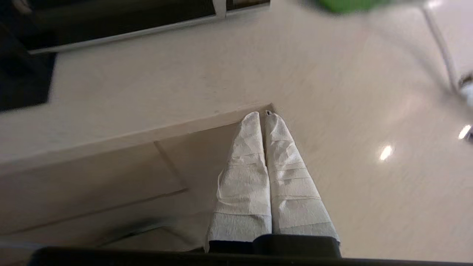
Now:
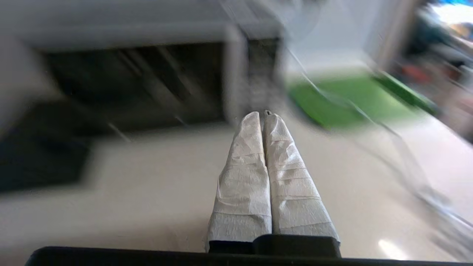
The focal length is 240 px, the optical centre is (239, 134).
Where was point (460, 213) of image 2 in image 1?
out of view
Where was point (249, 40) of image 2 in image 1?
out of view
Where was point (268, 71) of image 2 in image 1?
out of view
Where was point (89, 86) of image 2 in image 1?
out of view
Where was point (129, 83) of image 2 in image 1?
out of view
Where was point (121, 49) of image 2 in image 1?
out of view
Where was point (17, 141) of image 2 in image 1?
out of view
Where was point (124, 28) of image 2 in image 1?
out of view
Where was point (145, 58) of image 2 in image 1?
out of view
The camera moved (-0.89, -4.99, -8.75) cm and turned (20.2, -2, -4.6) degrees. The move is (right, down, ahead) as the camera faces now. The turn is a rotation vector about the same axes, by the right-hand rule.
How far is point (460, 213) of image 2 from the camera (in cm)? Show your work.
Same point in image 1: out of view, so can't triangulate
Depth: about 47.4 cm
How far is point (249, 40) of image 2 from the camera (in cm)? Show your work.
Same point in image 1: out of view, so can't triangulate
Depth: about 47.7 cm
